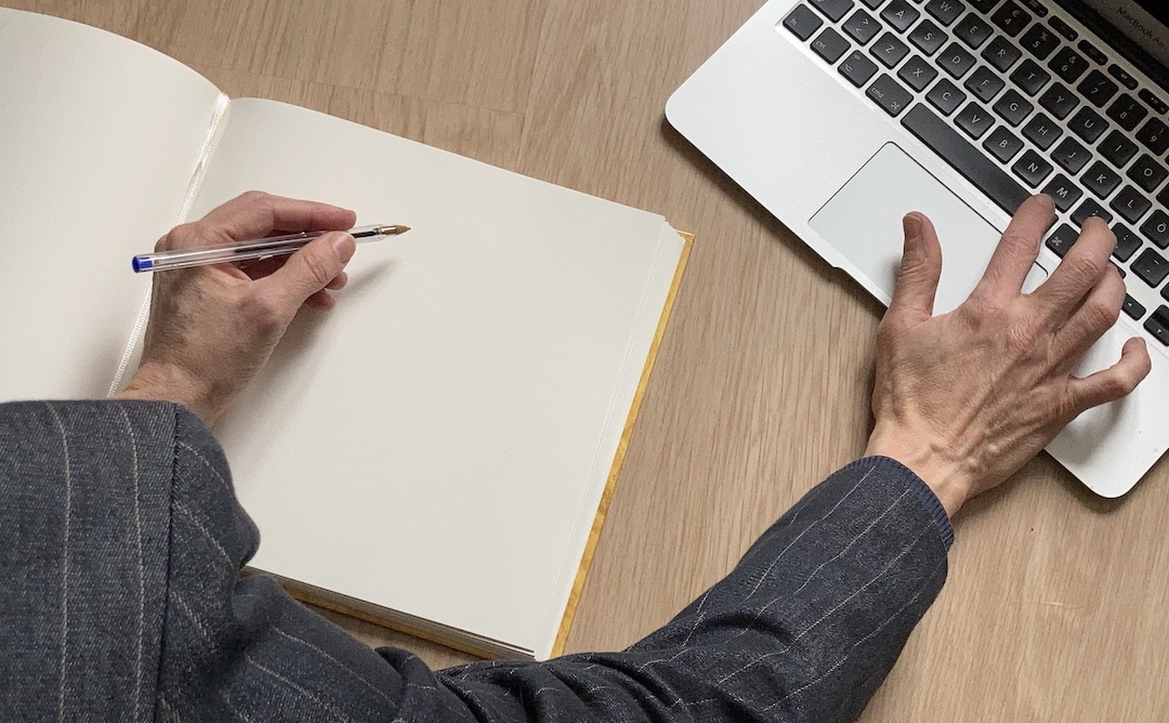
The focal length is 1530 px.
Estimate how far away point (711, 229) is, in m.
0.842
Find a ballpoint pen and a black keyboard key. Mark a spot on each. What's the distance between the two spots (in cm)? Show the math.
Ballpoint pen: pixel (249, 249), depth ≈ 79.2 cm
Black keyboard key: pixel (964, 158), depth ≈ 83.5 cm
Difference across the image ≈ 38.4 cm
Depth difference = 83.5 - 79.2 = 4.3 cm
Distance = √(difference across the image² + depth difference²) = √(38.4² + 4.3²) = 38.6 cm
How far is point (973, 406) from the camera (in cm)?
81.5
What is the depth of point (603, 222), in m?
0.829
